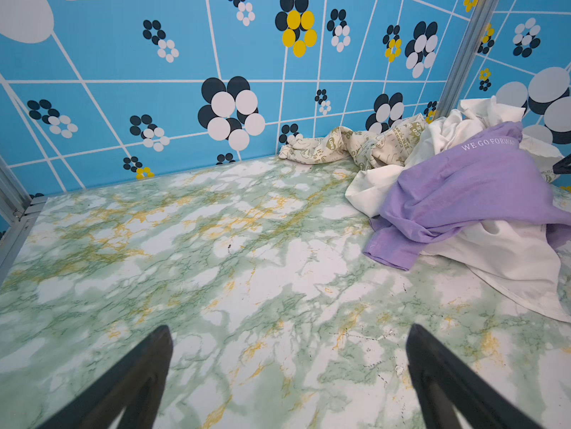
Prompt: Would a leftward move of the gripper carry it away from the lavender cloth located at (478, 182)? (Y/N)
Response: Y

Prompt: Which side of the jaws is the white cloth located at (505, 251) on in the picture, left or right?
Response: right

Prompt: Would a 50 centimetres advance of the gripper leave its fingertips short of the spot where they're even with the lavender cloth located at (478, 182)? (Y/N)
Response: N

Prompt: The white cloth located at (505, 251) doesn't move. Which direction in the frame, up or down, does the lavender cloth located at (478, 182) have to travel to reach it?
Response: down

